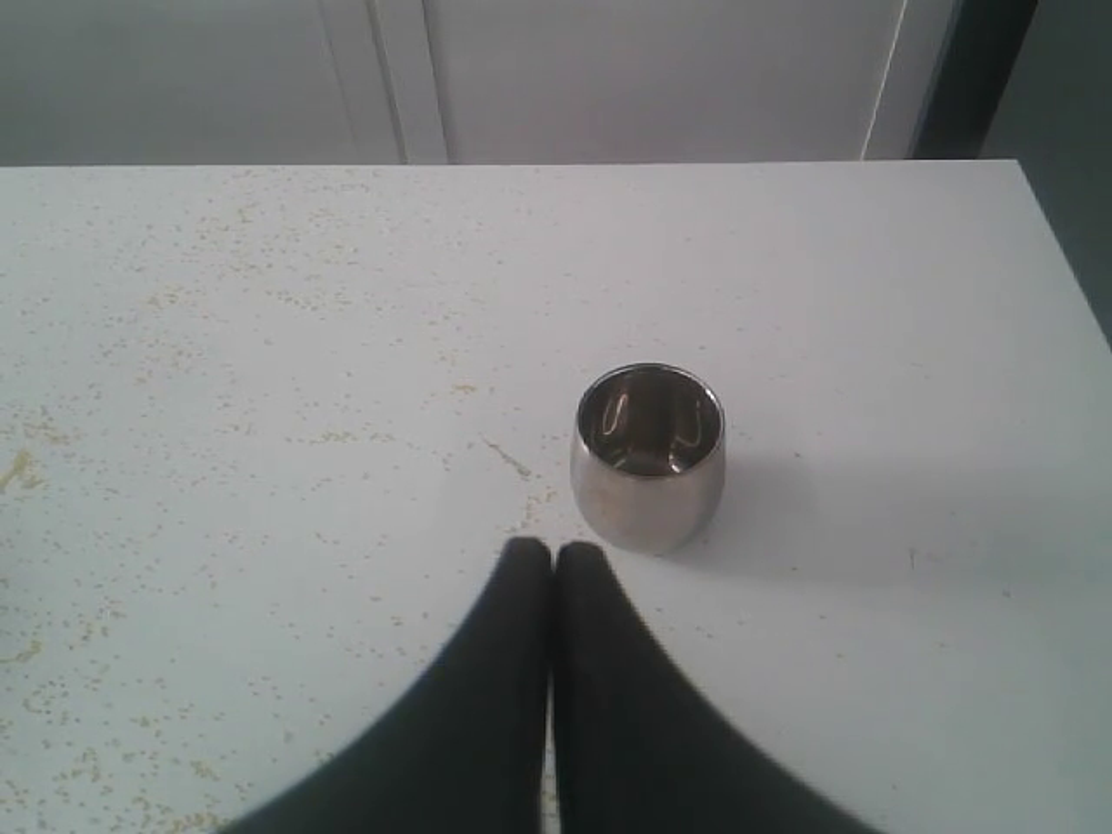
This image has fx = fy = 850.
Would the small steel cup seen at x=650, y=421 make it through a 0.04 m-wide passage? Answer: No
